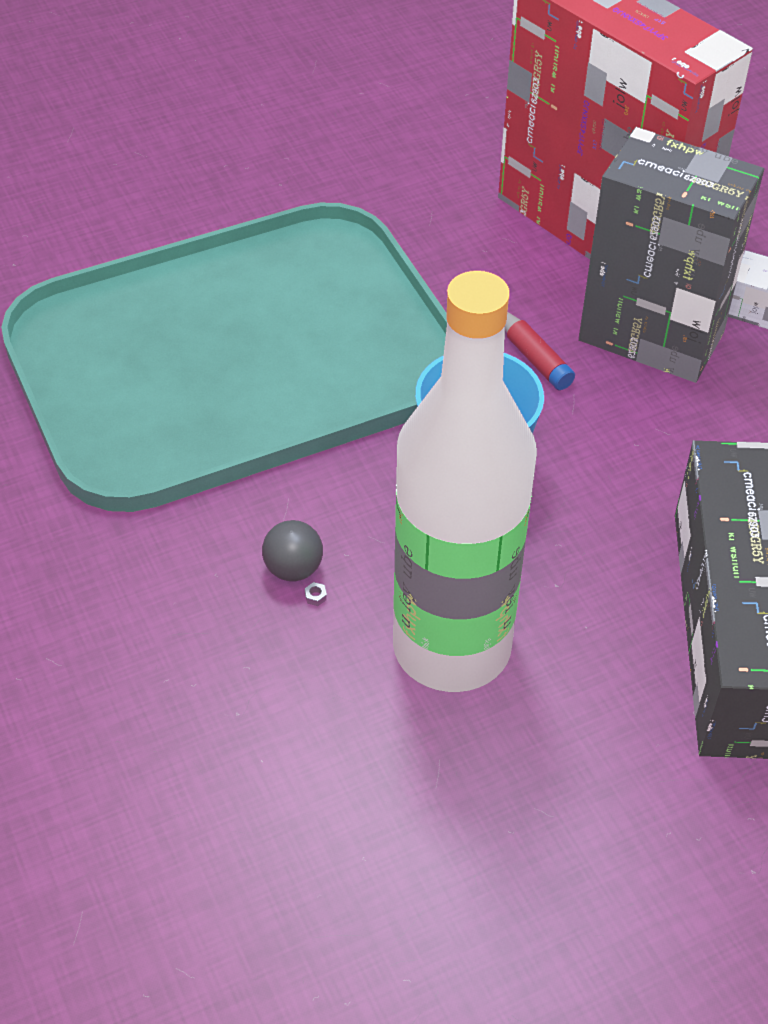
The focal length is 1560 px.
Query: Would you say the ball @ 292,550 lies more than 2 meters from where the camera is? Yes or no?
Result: No.
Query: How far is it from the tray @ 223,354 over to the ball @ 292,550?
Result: 0.218 meters.
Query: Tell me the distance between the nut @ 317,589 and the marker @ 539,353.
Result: 0.257 meters.
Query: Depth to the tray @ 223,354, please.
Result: 1.149 meters.
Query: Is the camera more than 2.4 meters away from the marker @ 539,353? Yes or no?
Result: No.
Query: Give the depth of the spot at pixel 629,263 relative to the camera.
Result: 1.088 meters.
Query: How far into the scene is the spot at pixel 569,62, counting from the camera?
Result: 1.118 meters.
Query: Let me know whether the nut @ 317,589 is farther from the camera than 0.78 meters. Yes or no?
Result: Yes.
